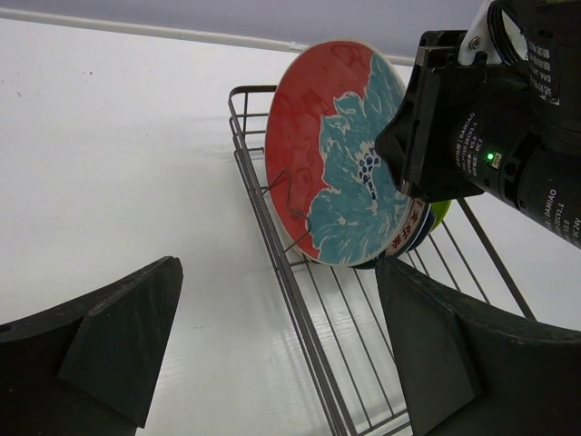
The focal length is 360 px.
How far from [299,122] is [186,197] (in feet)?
0.544

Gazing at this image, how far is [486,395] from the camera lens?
0.224 ft

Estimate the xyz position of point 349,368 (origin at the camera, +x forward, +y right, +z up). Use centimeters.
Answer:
(39.5, 6.2, -16.2)

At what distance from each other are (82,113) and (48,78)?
0.223 ft

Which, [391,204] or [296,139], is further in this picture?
[296,139]

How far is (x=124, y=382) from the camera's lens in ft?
0.331

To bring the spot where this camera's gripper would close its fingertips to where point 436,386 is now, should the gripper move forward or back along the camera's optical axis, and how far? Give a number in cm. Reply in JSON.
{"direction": "back", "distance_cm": 5.7}

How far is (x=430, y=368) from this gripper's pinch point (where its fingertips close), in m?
0.073

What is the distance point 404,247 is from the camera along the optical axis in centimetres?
33.7

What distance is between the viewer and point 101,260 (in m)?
0.370

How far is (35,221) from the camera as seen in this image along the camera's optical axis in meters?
0.367

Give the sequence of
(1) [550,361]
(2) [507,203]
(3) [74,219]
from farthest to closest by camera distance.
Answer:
(3) [74,219]
(2) [507,203]
(1) [550,361]

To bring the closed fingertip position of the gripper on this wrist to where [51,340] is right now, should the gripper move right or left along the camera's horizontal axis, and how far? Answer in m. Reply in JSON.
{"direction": "left", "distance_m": 0.043}

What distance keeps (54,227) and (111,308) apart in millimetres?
344

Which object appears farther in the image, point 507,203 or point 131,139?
point 131,139

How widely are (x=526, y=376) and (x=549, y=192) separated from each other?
0.118m

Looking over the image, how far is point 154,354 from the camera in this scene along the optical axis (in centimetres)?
12.2

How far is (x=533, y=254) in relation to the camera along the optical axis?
0.582 m

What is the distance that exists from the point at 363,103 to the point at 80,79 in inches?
15.27

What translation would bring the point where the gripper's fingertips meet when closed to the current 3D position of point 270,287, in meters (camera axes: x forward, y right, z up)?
(0.266, -0.021, -0.059)

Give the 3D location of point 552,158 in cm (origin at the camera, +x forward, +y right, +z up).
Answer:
(14.4, 10.7, 2.7)

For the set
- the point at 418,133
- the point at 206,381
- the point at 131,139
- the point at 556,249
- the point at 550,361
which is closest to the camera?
the point at 550,361

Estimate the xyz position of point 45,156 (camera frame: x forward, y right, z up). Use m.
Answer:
(0.403, -0.284, 0.076)

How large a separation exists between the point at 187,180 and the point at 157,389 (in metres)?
0.240

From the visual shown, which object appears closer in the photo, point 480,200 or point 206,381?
point 206,381

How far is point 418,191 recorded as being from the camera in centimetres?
22.2

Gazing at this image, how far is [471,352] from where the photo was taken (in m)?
0.074
